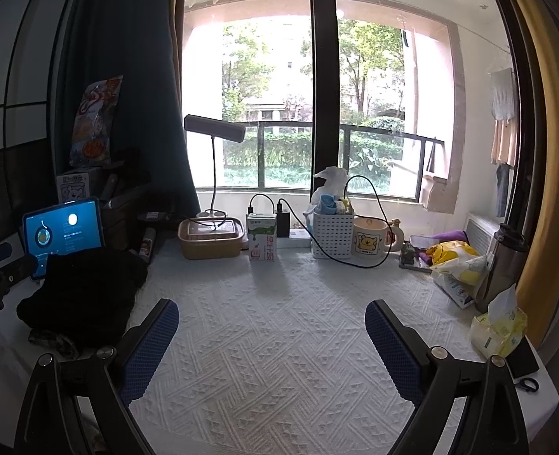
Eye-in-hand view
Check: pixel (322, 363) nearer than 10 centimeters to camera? No.
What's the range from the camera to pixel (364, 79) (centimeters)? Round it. It's about 177 centimeters away.
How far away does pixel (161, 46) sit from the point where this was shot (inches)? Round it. Looks like 16 inches.
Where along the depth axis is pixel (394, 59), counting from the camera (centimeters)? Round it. Somewhere near 164 centimeters.
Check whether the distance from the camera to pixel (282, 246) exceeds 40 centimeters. Yes.
